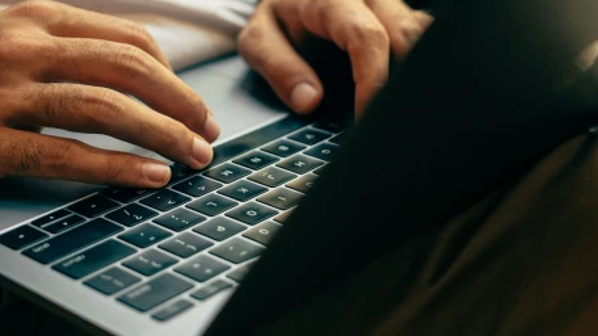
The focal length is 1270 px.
How long would the keyboard key at (72, 240) be if I held it up to a ruler?
[1] 4.4 cm
[2] 2.1 cm
[3] 6.3 cm
[4] 3.0 cm
1
